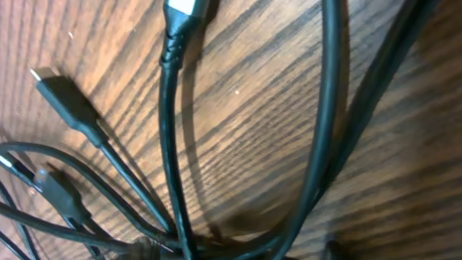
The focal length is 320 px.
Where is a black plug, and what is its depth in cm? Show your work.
Pixel: (61, 92)
Endpoints: (40, 68), (103, 142)
Span in the image = √((103 − 40)² + (142 − 68)²) = 97 px
Actual span ≈ 4.2 cm
Distance = focal length × actual span ÷ span in the image = 320 × 4.2 ÷ 97 = 13.9 cm
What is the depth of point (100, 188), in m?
0.151
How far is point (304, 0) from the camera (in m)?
0.075
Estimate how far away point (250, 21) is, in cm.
8.4
